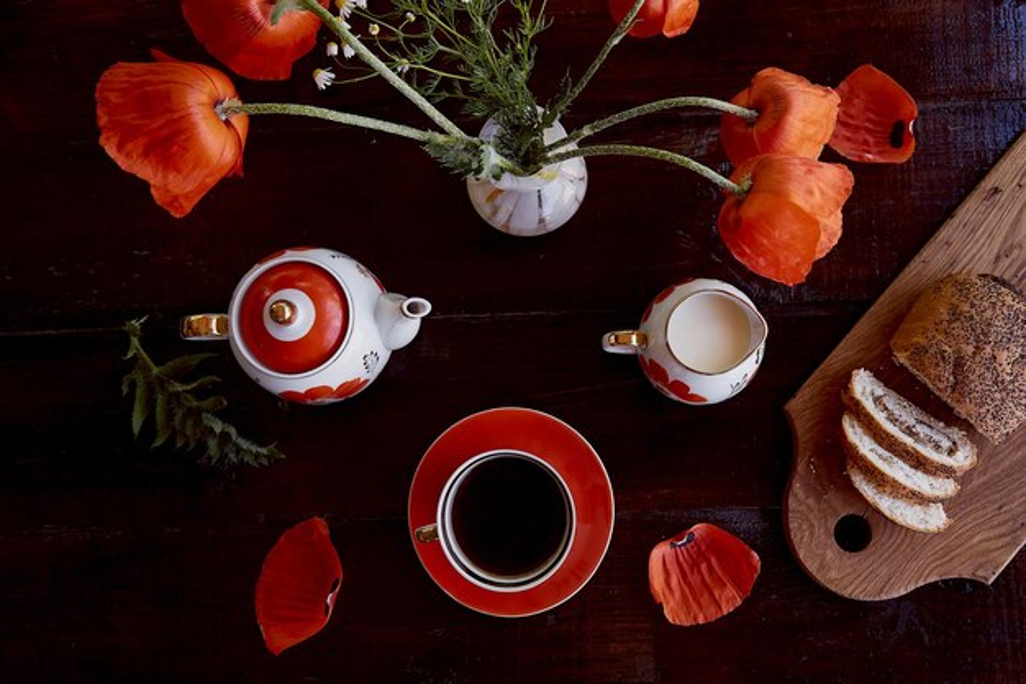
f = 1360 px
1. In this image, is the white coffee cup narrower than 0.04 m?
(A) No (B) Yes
A
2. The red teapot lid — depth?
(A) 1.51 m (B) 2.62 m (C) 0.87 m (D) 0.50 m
C
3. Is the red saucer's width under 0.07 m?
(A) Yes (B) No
B
